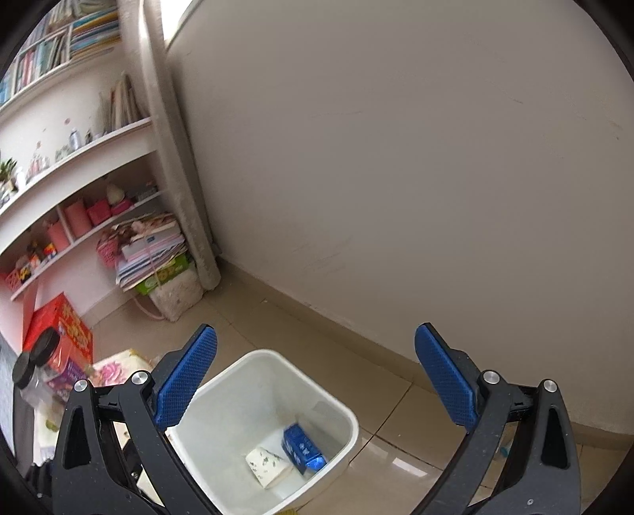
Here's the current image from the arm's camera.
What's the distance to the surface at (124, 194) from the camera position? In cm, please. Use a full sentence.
The distance between the lens and the surface at (124, 194) is 76.8 centimetres.
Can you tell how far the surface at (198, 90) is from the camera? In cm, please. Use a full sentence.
In this image, the depth of the surface at (198, 90) is roughly 56.5 centimetres.
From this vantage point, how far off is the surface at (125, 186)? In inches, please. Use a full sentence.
The depth of the surface at (125, 186) is 32.1 inches.
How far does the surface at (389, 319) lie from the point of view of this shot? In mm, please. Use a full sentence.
Relative to the camera, the surface at (389, 319) sits at a depth of 493 millimetres.
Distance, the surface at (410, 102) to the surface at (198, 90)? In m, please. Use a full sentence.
Measured point to point, the surface at (410, 102) and the surface at (198, 90) are 0.669 metres apart.
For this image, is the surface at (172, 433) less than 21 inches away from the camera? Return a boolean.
true
